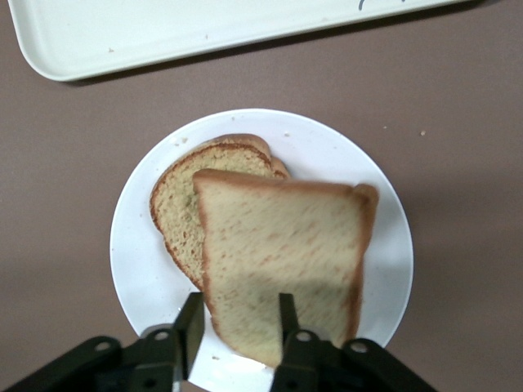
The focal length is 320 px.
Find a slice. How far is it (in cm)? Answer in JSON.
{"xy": [282, 236], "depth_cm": 18.5}
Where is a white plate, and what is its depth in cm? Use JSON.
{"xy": [153, 289], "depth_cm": 25.7}
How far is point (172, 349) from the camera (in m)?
0.11
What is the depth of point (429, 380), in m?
0.26
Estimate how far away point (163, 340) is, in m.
0.11
